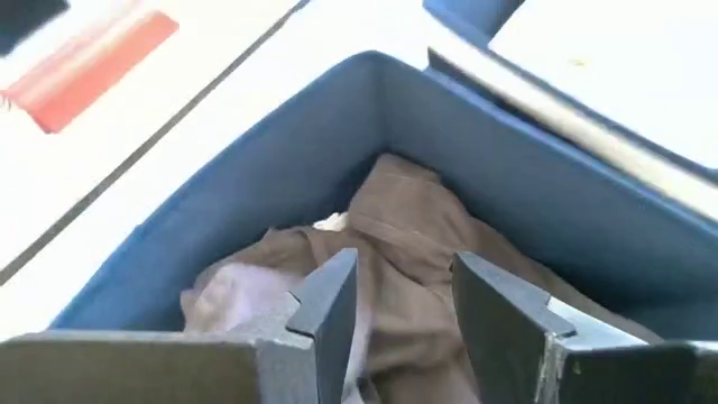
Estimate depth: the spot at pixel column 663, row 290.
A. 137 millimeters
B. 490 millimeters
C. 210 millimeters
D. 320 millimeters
C.
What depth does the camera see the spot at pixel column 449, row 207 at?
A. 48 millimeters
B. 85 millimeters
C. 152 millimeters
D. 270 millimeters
D.
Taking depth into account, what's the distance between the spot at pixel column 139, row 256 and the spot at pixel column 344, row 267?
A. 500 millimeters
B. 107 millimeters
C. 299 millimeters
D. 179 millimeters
D.
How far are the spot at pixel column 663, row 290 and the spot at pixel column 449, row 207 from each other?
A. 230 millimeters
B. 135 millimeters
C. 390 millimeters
B.
